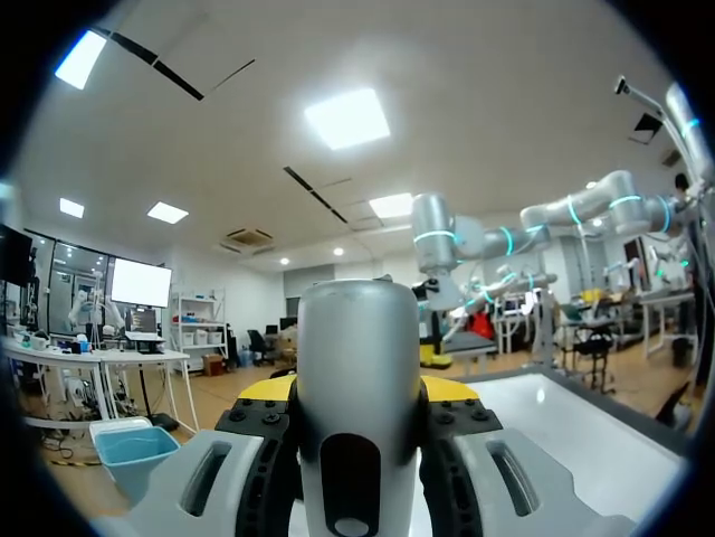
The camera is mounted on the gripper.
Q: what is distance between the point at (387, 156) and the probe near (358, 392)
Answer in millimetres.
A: 2615
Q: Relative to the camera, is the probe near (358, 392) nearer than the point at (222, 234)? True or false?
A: True
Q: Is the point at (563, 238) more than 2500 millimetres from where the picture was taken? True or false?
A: True
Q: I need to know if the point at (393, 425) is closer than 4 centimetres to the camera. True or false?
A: False
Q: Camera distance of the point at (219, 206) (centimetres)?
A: 280.8
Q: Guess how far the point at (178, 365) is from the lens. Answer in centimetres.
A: 327.1
